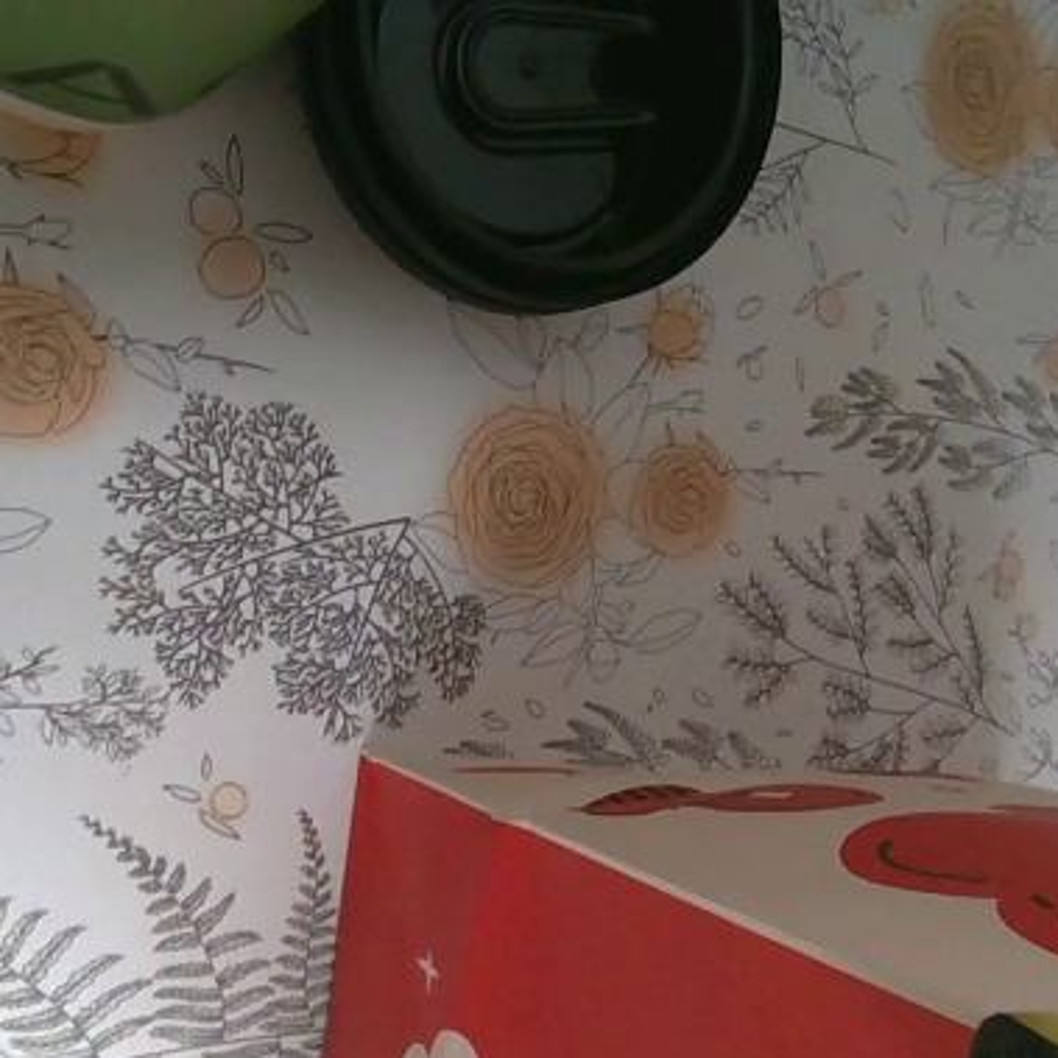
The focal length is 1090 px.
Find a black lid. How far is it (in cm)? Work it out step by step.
Location: (542, 154)
Edge pixels: (322, 156), (760, 156)
Size in pixels = 760 − 322 = 438 px
Actual size ≈ 8.5 cm
Depth = focal length × actual size ÷ size in pixels = 1090 × 8.5 ÷ 438 = 21.2 cm
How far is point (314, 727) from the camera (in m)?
0.223
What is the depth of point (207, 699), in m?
0.213
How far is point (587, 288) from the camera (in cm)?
20.1
